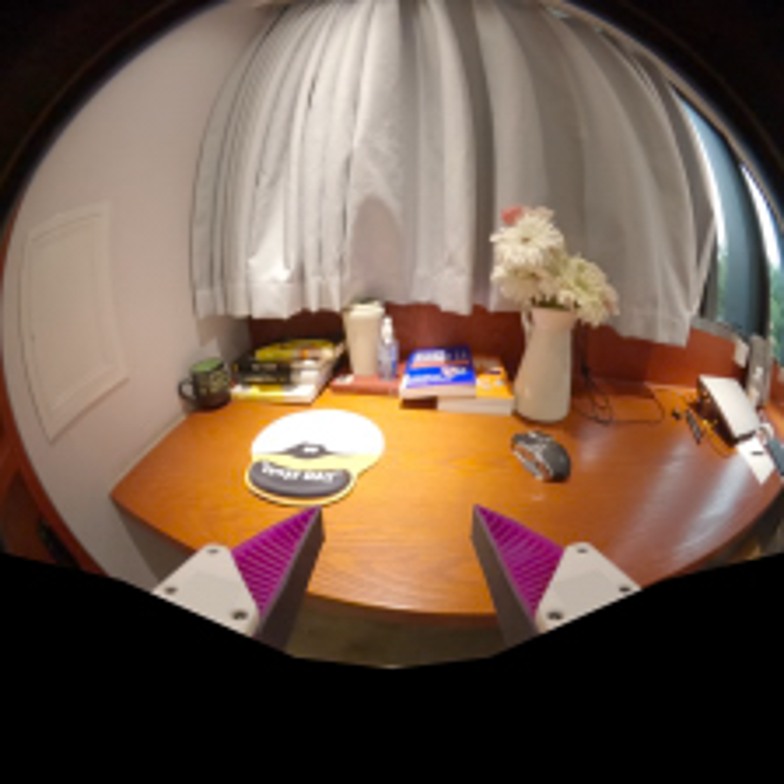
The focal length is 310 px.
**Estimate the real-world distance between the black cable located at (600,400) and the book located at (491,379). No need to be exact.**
Approximately 29 cm

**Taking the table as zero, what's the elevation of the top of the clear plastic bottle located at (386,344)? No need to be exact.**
Approximately 14 cm

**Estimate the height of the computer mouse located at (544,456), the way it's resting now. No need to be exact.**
Approximately 4 cm

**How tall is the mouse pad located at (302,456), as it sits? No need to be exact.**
Approximately 2 cm

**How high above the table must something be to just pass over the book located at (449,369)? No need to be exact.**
Approximately 6 cm

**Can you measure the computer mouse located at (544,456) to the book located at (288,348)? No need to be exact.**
Approximately 59 cm

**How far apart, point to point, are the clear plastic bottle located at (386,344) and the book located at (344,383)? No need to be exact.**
Approximately 13 cm

